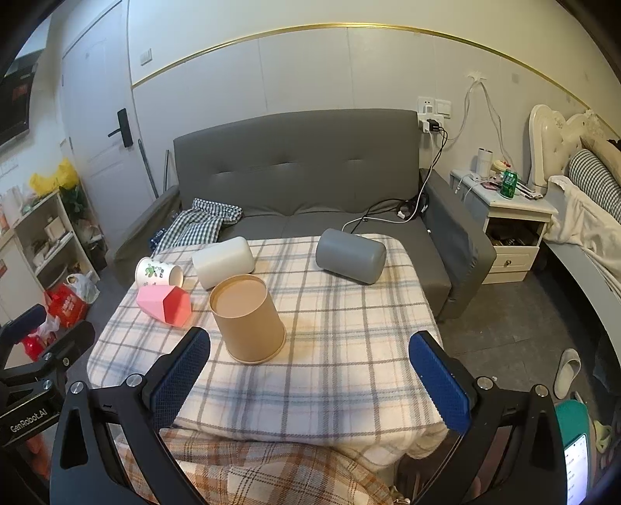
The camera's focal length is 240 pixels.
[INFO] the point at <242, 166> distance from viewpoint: 98 centimetres
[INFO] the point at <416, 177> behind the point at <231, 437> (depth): 70 centimetres
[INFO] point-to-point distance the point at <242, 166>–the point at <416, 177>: 77 centimetres
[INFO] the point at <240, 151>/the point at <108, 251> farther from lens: the point at <240, 151>
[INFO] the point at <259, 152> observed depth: 94 centimetres
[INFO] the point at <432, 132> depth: 85 centimetres
